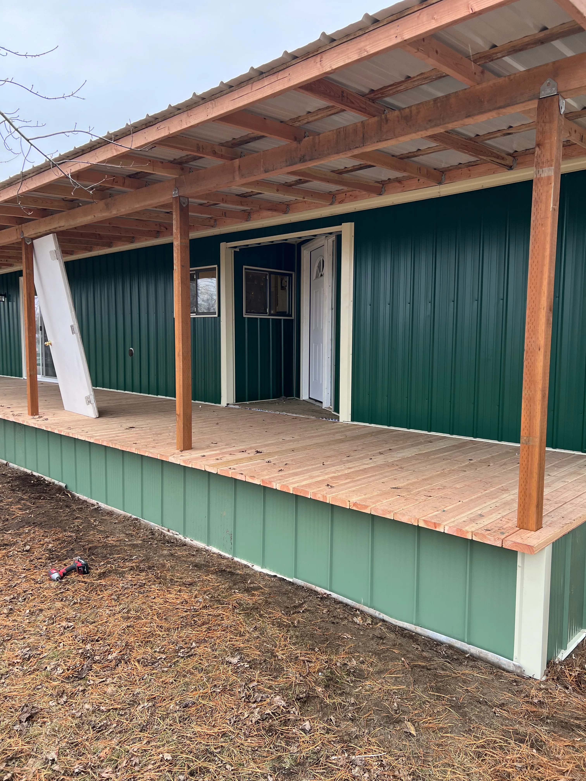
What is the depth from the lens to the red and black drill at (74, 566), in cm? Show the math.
Edge pixels: (48, 573), (87, 564)
Actual size parallel to the image plane ~ 27.9 cm
Apparent size = sqrt((87 - 48)**2 + (573 - 564)**2) = 40 px
Focal length ~ 560 px
Distance from the camera = focal length * actual size / apparent size = 560 * 27.9 / 40 = 390.6 cm
